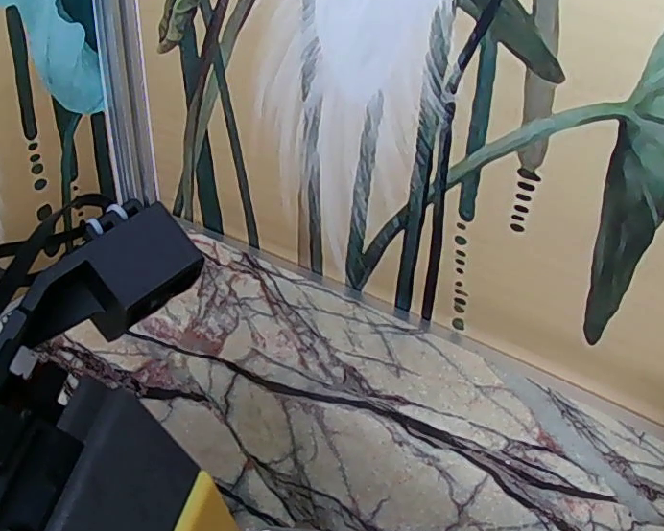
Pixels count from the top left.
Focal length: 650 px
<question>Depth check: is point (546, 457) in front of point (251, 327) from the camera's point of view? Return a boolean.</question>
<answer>true</answer>
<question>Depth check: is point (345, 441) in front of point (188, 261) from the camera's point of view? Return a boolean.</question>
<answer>false</answer>
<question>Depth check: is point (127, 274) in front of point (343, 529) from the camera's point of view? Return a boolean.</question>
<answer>true</answer>
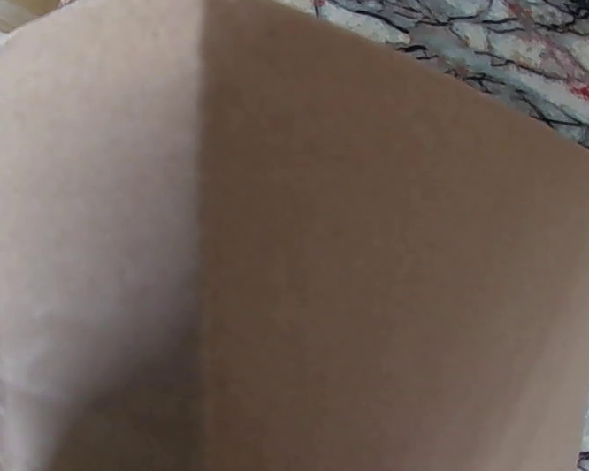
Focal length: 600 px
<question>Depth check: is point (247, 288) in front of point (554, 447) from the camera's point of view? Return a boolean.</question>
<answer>true</answer>
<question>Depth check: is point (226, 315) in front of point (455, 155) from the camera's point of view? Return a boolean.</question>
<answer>true</answer>
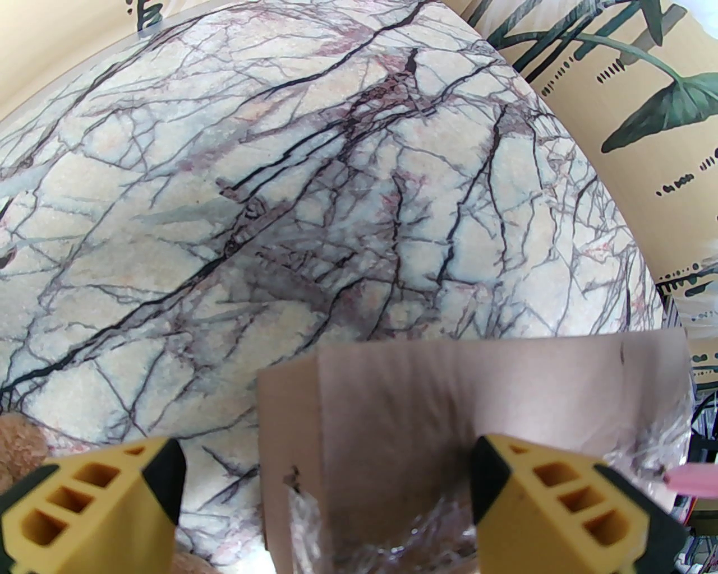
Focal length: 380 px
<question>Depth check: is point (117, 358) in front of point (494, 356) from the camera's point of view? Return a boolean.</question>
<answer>false</answer>
